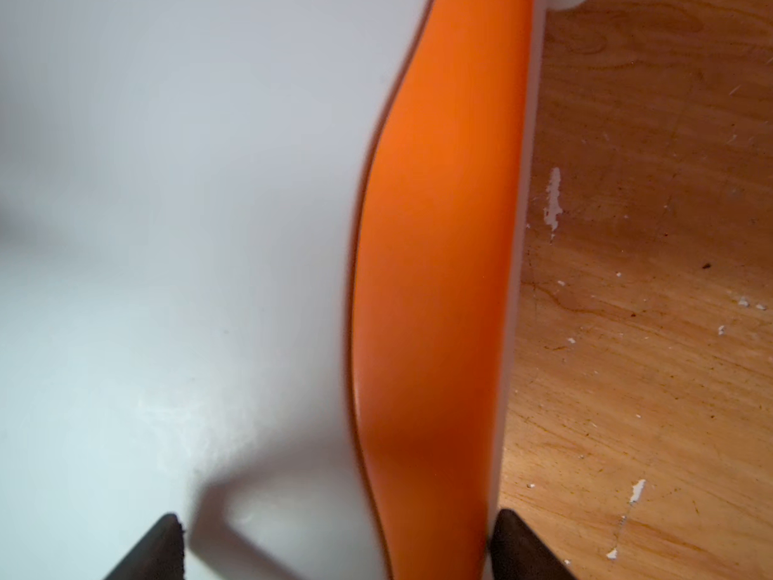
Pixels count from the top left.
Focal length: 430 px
| fingertip centering move for the orange handle (millimetres; use signs: + is right and up) | [+15, +51] |
